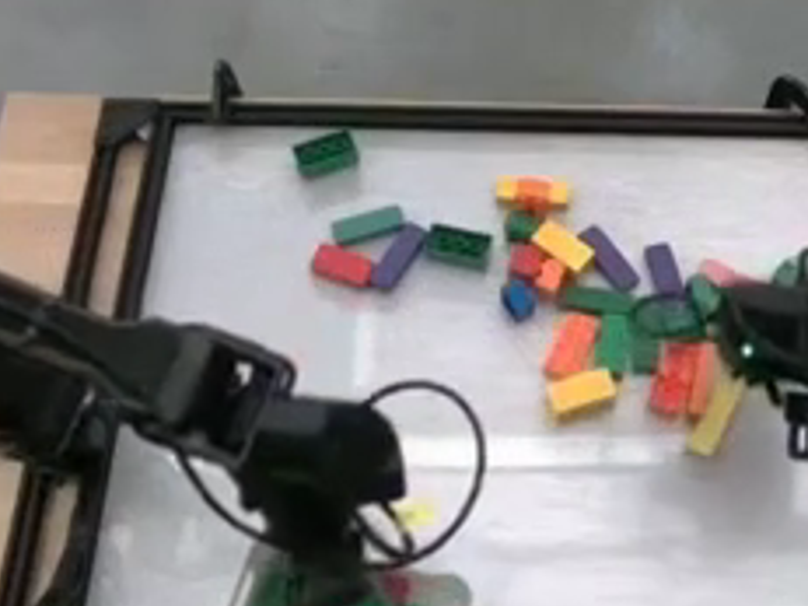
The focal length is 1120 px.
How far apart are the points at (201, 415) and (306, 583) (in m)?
0.151
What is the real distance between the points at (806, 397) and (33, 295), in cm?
60.6
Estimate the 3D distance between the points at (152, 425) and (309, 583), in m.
0.162
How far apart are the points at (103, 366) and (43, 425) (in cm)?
25.6
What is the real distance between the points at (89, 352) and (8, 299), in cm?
5.7
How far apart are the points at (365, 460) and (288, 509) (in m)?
0.100
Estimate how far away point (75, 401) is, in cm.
93.1
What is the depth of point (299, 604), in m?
0.761
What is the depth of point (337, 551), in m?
0.783
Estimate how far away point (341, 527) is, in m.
0.817
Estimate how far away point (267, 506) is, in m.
0.788
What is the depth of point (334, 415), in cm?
70.2
